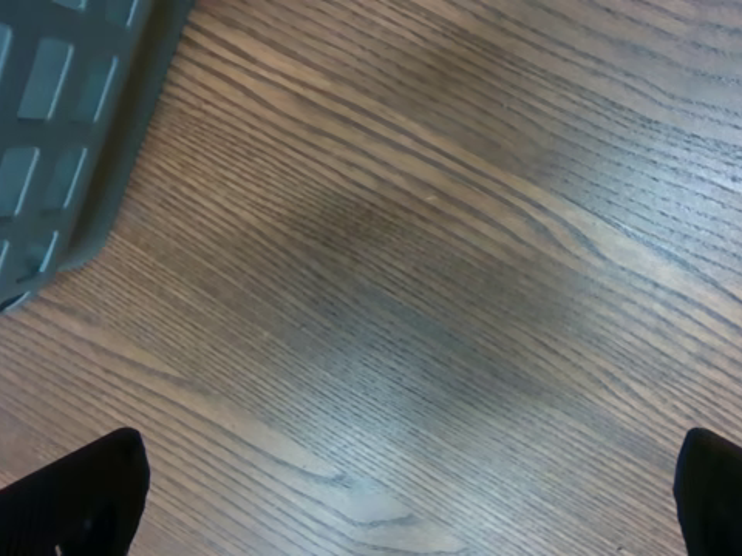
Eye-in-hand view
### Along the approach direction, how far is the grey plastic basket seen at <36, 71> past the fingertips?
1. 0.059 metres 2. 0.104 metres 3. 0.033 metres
2. 0.104 metres

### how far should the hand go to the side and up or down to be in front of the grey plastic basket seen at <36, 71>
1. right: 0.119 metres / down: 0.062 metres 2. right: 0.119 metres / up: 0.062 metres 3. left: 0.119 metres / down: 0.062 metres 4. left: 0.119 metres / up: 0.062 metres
4. left: 0.119 metres / up: 0.062 metres

